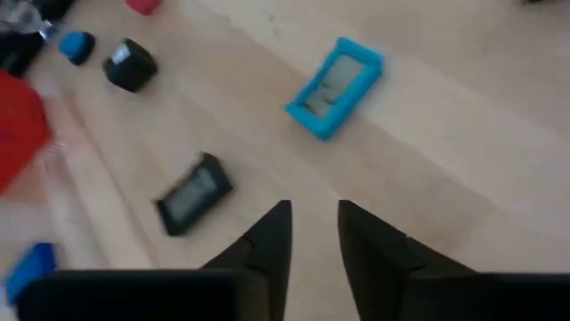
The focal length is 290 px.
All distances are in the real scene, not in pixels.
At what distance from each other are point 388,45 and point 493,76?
0.065m

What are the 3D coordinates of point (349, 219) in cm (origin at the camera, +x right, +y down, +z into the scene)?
(2.0, 1.8, 8.9)

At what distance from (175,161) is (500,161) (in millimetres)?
235

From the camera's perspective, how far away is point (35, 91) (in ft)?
1.303

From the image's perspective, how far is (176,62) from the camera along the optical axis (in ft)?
0.936

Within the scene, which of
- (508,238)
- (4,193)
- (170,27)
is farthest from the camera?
(4,193)

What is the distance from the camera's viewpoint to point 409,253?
0.214 ft

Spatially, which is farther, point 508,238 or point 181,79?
point 181,79

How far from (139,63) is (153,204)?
0.137 metres

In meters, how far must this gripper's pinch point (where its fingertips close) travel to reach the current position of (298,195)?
0.086

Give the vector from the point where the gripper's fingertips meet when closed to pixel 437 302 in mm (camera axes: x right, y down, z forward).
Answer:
(15, 5, -62)

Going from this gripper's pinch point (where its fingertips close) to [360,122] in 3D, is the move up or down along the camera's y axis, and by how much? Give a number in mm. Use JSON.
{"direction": "up", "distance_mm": 45}

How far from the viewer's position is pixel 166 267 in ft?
0.759

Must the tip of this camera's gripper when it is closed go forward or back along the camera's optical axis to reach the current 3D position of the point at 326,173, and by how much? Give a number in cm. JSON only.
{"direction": "forward", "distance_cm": 8.1}

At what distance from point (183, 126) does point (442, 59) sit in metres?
0.208

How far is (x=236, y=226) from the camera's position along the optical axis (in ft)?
0.692

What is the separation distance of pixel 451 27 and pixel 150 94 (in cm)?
26.6

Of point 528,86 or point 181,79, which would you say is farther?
point 181,79

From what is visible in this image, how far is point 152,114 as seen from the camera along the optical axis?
11.14 inches

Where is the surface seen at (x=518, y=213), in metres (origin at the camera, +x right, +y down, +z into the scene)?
(0.115, 0.025, 0.141)

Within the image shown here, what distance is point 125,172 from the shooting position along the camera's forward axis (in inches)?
11.08

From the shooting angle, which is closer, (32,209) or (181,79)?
(181,79)

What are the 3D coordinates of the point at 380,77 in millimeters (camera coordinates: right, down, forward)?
(62, -56, 189)

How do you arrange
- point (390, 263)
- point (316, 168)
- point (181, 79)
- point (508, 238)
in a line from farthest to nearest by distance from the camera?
1. point (181, 79)
2. point (316, 168)
3. point (508, 238)
4. point (390, 263)

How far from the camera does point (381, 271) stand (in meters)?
0.068

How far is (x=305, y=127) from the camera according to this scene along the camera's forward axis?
0.673 feet

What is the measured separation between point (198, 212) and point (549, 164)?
0.212 meters
